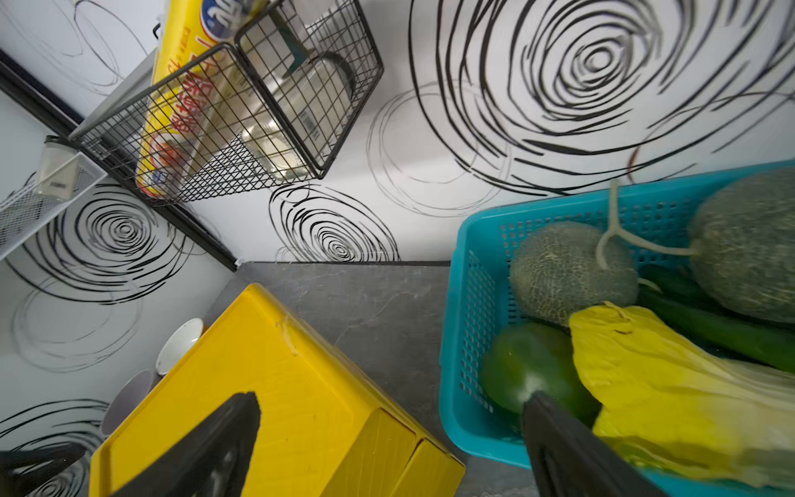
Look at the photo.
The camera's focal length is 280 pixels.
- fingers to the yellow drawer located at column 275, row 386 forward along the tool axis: 0.074 meters
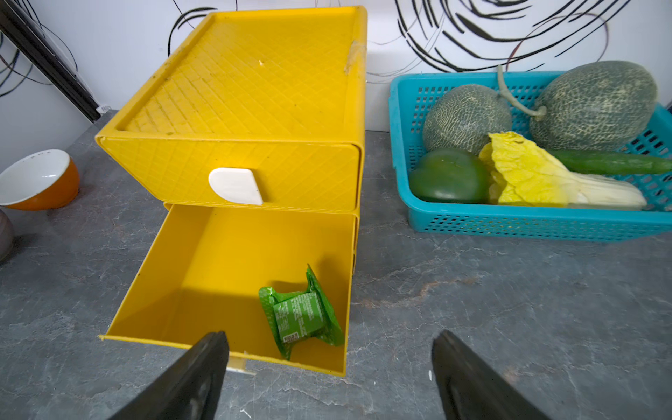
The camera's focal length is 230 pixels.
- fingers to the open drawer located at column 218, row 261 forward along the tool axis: 0.146 meters
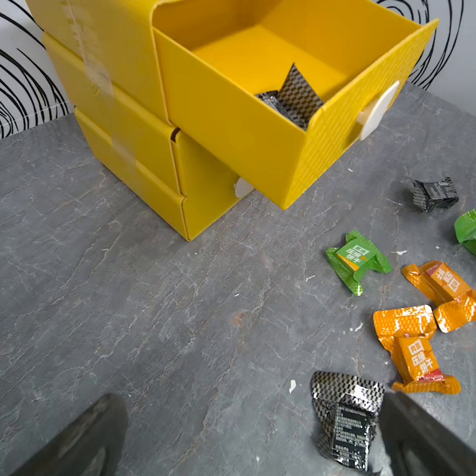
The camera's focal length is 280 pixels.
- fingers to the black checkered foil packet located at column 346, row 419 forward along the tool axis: 0.092 meters
